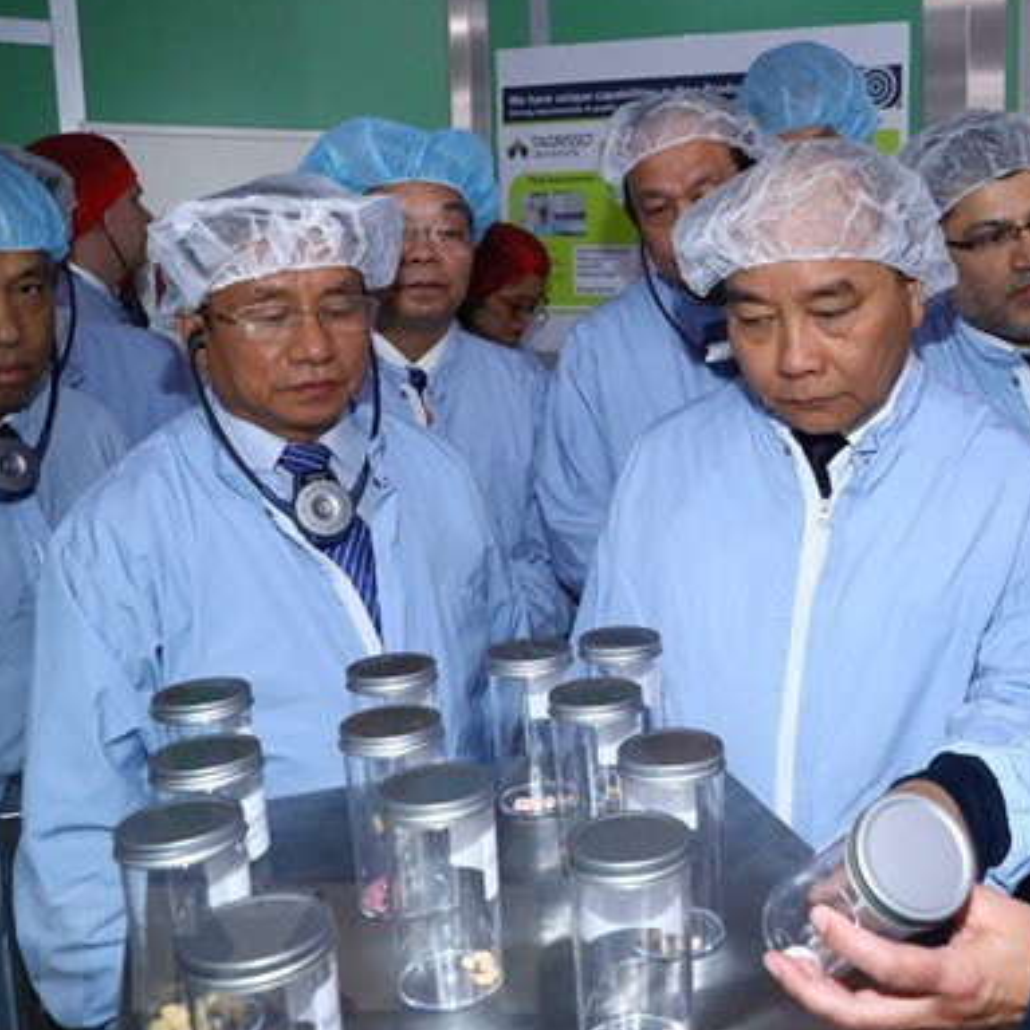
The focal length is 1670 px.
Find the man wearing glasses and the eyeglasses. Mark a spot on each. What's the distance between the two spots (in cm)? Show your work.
Man wearing glasses: at (242, 553), depth ≈ 134.2 cm
Eyeglasses: at (293, 317), depth ≈ 142.3 cm
Offset across the image ≈ 19.8 cm
Depth offset = 142.3 - 134.2 = 8.1 cm
Straight-line distance = sqrt(offset across the image^2 + depth offset^2) = sqrt(19.8^2 + 8.1^2) = 21.4 cm
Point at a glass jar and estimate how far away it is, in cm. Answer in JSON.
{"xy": [443, 883], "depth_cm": 94.6}
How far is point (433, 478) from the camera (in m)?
1.549
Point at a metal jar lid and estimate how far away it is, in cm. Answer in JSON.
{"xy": [258, 942], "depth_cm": 80.8}
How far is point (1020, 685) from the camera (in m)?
1.248
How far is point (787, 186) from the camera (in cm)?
137.5
